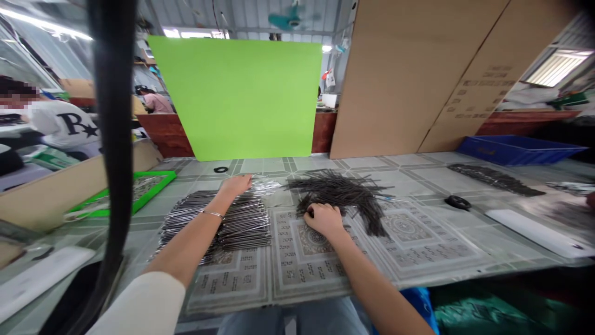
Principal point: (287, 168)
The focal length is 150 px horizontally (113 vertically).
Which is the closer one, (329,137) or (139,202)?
(139,202)

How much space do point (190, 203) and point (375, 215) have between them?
1.836ft

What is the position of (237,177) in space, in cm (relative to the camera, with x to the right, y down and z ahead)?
(-15.4, 3.8, 45.0)

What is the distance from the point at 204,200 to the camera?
46.3cm

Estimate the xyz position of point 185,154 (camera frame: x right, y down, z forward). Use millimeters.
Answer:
(-544, -96, 774)

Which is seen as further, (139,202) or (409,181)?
(409,181)

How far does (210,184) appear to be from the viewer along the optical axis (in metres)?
0.589

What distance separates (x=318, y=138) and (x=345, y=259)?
687 mm

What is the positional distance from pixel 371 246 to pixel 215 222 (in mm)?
370

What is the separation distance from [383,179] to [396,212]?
0.749ft

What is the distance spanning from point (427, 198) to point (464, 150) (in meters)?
0.889

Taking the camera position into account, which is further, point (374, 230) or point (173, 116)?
point (173, 116)

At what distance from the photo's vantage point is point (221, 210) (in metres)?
0.337

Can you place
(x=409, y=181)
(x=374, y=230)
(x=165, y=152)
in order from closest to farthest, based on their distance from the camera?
(x=374, y=230) → (x=409, y=181) → (x=165, y=152)

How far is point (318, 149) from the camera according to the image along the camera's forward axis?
0.849 meters

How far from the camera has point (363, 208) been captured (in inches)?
18.09

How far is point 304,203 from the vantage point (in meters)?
0.477

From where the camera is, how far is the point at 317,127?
0.756m

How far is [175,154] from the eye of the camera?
785 millimetres

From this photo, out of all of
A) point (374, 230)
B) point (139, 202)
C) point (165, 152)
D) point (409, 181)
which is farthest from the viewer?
point (165, 152)

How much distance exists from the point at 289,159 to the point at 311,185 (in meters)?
0.305

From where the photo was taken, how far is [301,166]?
73.6 cm

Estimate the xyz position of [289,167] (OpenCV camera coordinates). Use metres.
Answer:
(0.009, -0.003, 0.720)
